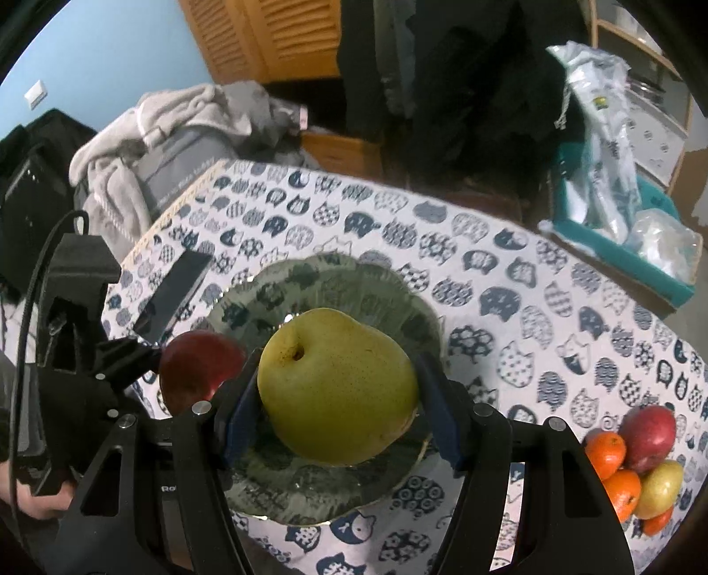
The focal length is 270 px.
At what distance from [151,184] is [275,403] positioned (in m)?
0.549

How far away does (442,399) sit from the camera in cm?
8.0

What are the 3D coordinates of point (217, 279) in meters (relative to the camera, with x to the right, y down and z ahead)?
(-0.173, -0.009, 0.352)

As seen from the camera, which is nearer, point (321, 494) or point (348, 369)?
point (348, 369)

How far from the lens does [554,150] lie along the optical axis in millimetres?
349

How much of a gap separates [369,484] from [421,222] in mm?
271

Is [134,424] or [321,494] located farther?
[321,494]

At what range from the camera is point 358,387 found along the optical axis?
3.41 inches

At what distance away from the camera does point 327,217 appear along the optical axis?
356mm

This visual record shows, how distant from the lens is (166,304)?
33.1 centimetres

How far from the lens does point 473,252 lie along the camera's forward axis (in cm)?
26.9

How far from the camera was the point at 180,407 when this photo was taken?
0.453ft

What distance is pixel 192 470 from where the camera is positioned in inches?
1.95

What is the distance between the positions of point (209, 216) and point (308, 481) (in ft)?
1.386

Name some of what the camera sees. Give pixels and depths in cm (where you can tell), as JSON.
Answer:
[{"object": "yellow fruit", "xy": [659, 489]}, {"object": "grey bag", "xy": [177, 133], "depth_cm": 41.1}, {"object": "red apple", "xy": [651, 431]}, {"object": "yellow-green pear", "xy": [339, 389], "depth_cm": 8.6}]

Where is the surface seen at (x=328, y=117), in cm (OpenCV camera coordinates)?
(-5.1, -59.9, 83.9)

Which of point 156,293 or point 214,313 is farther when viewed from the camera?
point 156,293

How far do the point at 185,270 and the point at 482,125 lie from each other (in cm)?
59.6
